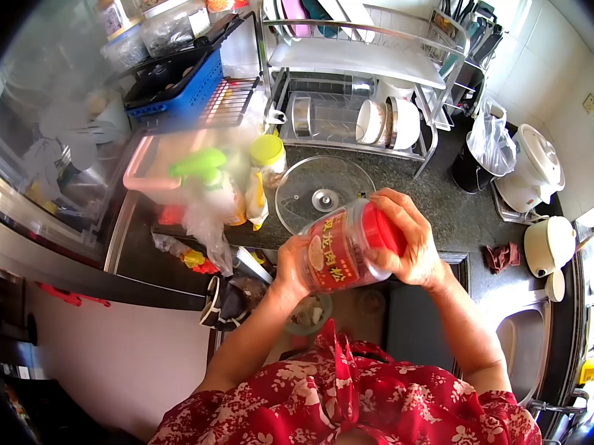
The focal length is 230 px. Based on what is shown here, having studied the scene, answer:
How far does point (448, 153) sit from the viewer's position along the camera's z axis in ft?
1.941

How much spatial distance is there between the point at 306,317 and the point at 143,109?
0.989 meters

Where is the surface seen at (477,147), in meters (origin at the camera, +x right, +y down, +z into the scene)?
(0.466, -0.198, 0.429)

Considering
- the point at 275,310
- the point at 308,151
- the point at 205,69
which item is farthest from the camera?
the point at 308,151

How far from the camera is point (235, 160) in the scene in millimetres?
477

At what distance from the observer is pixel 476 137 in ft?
1.373

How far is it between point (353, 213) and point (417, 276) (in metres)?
0.113

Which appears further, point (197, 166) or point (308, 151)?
point (308, 151)

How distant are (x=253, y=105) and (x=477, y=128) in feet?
1.844

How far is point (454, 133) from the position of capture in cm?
58.5

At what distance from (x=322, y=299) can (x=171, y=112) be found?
35.77 inches

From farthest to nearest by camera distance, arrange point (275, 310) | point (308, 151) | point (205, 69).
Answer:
point (308, 151) > point (205, 69) > point (275, 310)

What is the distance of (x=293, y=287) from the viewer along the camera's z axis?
0.349 meters

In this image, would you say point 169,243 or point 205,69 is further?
point 169,243

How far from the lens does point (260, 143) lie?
0.452m

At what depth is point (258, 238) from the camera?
0.514m

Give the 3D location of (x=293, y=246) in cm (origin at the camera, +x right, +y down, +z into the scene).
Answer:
(-0.6, 3.7, 34.6)

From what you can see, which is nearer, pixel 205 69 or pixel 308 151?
pixel 205 69

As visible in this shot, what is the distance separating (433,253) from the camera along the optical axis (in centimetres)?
23.6

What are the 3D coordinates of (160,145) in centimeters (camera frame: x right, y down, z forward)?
(-35.2, -19.5, 48.3)

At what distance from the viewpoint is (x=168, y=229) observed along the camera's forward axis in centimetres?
54.6

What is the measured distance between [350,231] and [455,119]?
0.663 metres

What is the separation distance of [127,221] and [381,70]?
0.692 meters
